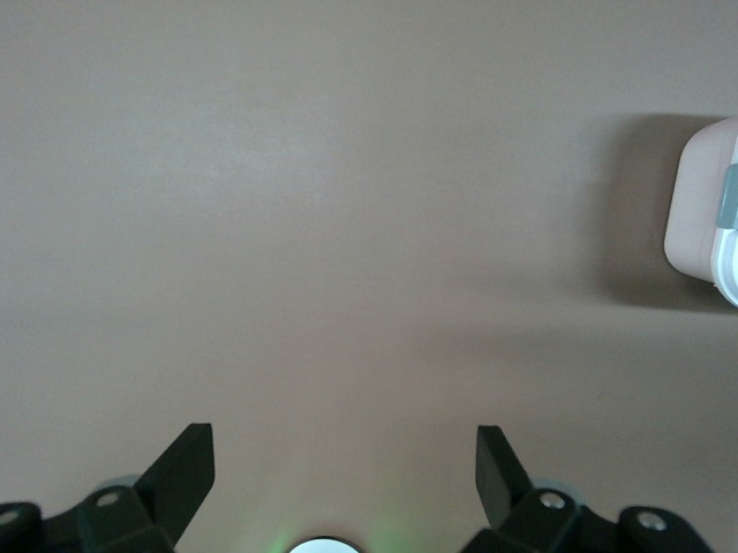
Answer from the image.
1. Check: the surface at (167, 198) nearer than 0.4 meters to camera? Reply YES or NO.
NO.
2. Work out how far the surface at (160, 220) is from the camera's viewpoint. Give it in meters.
Around 0.621 meters.
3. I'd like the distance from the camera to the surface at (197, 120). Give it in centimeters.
Around 59.8 centimeters.
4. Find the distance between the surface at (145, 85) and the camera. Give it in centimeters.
Around 59.2 centimeters.
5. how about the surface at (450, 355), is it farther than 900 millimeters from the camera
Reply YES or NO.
NO.
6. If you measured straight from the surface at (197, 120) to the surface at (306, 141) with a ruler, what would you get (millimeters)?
Around 149 millimeters.
